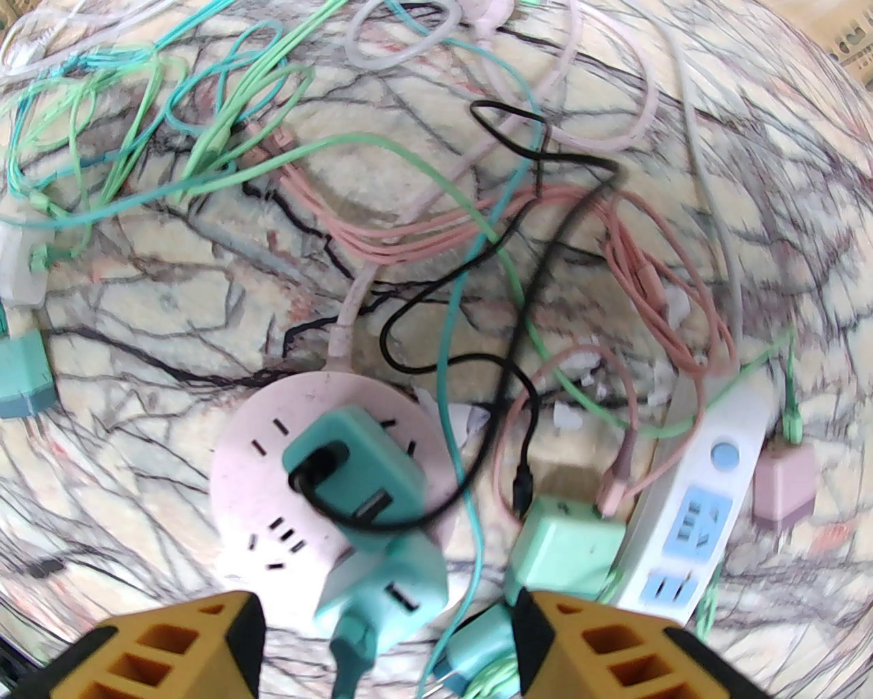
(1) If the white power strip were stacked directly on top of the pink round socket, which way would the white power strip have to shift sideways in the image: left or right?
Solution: left
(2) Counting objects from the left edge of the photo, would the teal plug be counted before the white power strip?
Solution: yes
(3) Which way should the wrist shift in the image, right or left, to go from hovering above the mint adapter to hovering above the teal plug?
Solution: left
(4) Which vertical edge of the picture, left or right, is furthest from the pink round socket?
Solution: right
